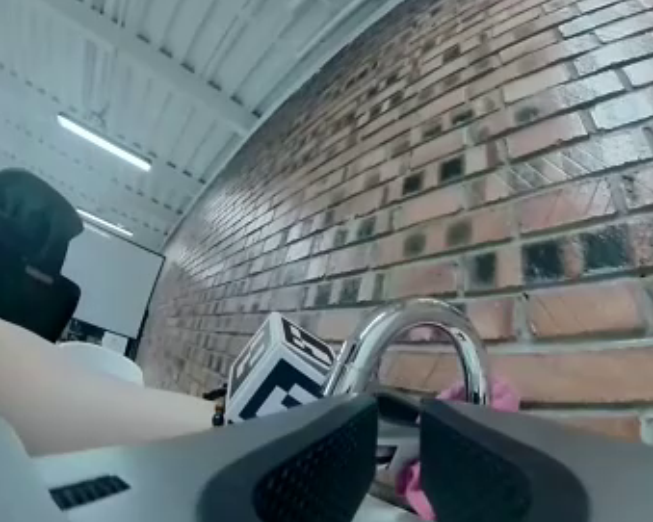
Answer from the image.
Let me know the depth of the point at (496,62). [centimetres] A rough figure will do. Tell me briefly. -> The camera is 42 centimetres from the point at (496,62).
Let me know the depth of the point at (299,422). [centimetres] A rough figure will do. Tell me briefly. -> The camera is 8 centimetres from the point at (299,422).
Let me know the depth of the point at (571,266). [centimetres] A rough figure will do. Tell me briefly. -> The camera is 23 centimetres from the point at (571,266).
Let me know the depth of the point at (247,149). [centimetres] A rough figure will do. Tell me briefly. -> The camera is 199 centimetres from the point at (247,149).
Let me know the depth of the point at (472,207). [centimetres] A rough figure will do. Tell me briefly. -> The camera is 36 centimetres from the point at (472,207).
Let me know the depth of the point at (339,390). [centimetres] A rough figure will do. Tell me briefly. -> The camera is 16 centimetres from the point at (339,390).
